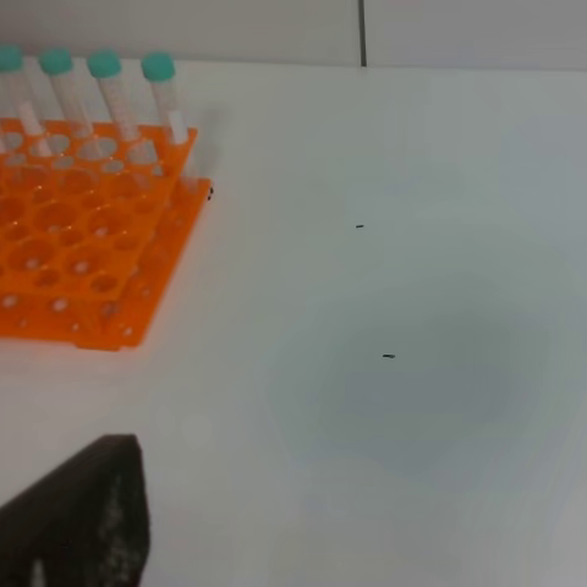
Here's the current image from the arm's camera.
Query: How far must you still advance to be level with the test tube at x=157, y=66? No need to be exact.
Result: 16 inches
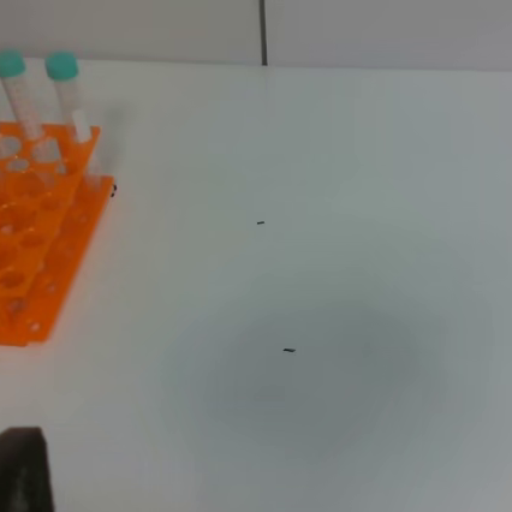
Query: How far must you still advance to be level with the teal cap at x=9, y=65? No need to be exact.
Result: 16 inches
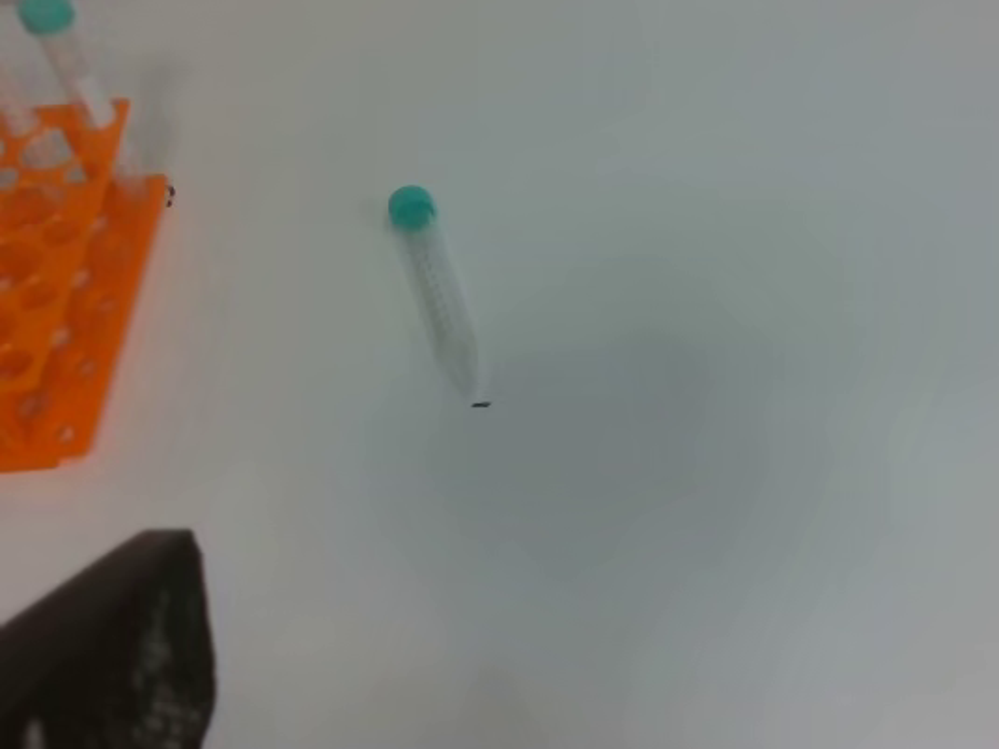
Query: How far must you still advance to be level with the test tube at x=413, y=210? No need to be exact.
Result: 16 inches
